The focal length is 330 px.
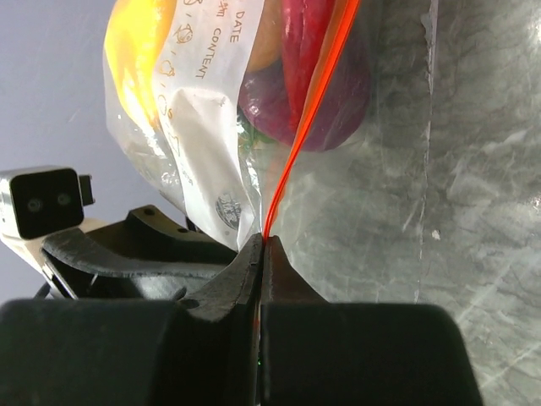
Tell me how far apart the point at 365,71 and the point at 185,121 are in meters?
0.105

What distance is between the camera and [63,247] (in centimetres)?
18.1

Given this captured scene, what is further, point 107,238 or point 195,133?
point 107,238

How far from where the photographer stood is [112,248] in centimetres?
20.6

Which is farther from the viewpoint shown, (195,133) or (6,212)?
(6,212)

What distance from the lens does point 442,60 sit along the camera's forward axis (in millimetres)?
154

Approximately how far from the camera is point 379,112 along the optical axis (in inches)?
7.70

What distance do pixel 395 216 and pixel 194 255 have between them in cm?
12.5

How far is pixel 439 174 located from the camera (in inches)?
6.72

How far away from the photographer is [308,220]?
0.989ft

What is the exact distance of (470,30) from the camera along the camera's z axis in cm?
14.0

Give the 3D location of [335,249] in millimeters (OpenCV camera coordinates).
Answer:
(48, 40, 274)

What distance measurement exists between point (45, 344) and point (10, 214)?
219mm

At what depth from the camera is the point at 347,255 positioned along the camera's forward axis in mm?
260

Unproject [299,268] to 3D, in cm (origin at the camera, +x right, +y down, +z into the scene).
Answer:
(2.3, 6.9, 34.0)

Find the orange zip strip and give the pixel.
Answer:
(306, 127)

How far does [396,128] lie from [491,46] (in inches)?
2.40

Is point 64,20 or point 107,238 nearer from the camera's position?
point 107,238
